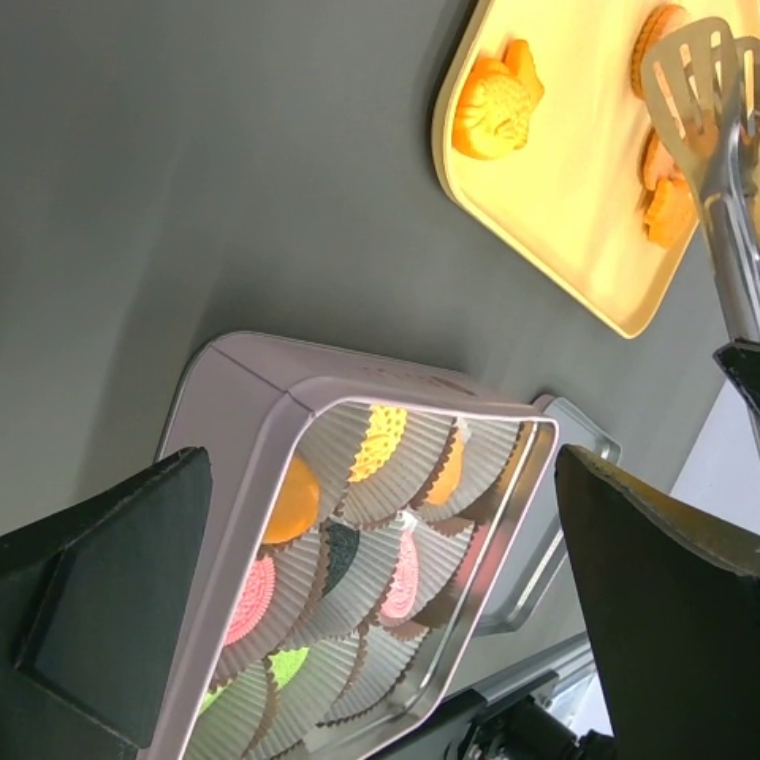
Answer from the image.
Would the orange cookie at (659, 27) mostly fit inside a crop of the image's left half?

no

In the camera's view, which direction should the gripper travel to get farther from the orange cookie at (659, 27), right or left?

left

